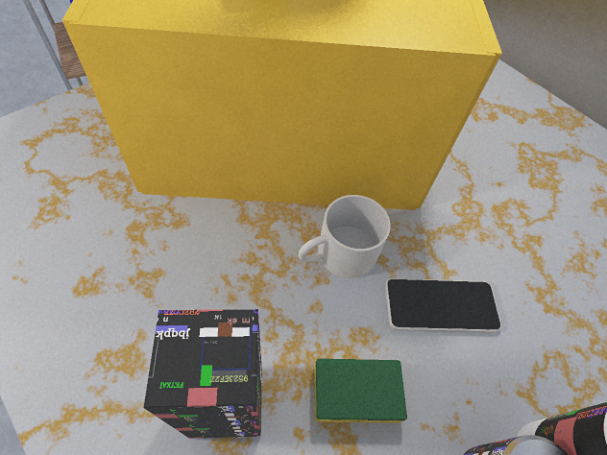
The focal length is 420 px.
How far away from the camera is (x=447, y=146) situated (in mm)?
523

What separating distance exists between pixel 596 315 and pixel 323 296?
1.213 ft

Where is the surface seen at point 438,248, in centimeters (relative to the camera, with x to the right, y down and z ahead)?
(19.4, 3.0, 60.8)

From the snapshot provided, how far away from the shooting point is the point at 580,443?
14.66 inches

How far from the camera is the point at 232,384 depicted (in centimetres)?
30.2

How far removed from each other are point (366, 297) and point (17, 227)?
1.591 ft

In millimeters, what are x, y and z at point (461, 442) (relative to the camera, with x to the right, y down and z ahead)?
(177, 241, 475)

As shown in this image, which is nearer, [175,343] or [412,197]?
[175,343]

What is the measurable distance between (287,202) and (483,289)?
11.76 inches

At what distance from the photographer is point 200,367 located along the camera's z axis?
1.006 feet

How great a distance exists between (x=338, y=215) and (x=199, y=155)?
7.94 inches

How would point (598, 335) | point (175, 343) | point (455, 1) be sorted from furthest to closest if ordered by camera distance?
point (598, 335)
point (455, 1)
point (175, 343)

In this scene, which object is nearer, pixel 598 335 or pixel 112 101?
pixel 112 101

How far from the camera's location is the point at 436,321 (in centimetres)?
54.0

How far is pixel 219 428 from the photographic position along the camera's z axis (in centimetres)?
39.6

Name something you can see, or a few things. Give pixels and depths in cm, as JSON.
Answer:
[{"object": "phone", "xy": [442, 305], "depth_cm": 55.2}, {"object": "sponge", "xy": [359, 391], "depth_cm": 47.2}, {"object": "box", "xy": [206, 372], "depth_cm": 30.5}, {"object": "mug", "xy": [352, 230], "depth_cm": 60.9}]

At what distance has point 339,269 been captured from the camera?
557 millimetres

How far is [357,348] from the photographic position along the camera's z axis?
1.714ft
